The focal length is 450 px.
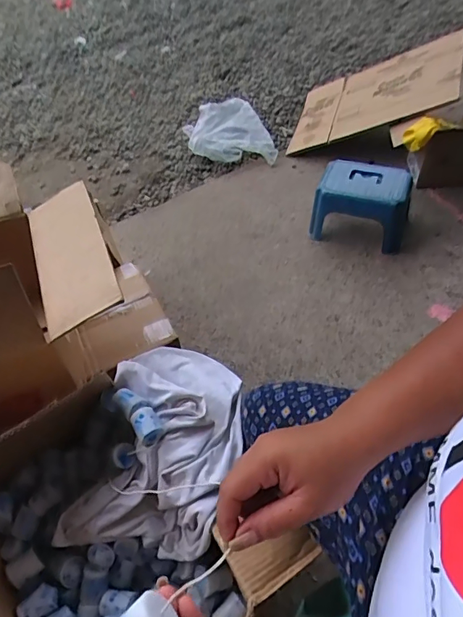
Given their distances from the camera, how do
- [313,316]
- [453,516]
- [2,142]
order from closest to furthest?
[453,516], [313,316], [2,142]

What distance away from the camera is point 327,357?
1.21 meters

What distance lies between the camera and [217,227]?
5.223ft

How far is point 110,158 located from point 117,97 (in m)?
0.45

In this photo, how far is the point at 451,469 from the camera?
24.3 cm

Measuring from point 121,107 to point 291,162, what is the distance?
0.86 meters

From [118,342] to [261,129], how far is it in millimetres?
1184

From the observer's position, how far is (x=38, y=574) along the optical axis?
62.8 cm

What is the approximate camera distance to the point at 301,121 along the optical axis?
1891 mm

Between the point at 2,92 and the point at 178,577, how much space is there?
249.8 cm

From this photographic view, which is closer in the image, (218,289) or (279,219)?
(218,289)

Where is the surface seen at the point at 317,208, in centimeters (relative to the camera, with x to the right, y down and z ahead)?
(26.9, -31.5, 139.8)

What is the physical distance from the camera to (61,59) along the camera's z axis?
2386mm

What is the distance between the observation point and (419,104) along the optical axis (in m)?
1.53

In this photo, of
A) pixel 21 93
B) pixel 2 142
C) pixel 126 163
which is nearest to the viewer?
pixel 126 163

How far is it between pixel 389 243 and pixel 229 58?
1464 millimetres

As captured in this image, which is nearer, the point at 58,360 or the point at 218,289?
the point at 58,360

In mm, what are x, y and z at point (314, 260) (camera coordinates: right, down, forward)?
(261, -150, 1398)

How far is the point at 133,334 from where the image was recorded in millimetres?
957

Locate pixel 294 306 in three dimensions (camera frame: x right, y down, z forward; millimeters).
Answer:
(188, -6, 1337)

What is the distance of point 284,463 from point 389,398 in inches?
4.10

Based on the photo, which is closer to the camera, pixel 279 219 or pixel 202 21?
pixel 279 219

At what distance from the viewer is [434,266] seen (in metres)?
1.38
